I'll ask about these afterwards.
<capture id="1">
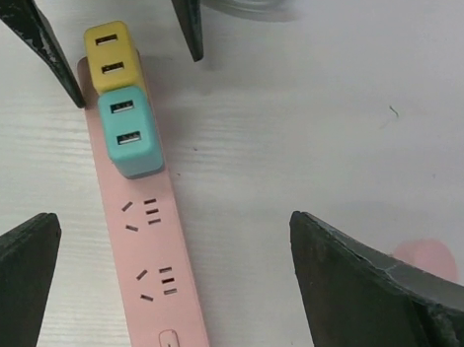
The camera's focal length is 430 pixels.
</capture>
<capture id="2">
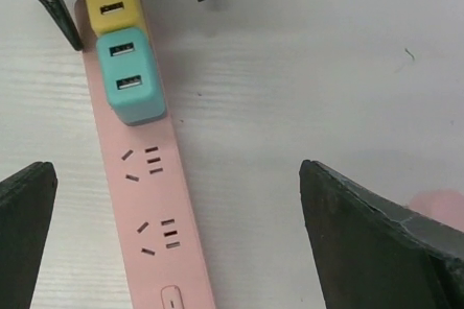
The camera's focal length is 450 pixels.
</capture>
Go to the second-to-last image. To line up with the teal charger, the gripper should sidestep left.
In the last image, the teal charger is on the left.
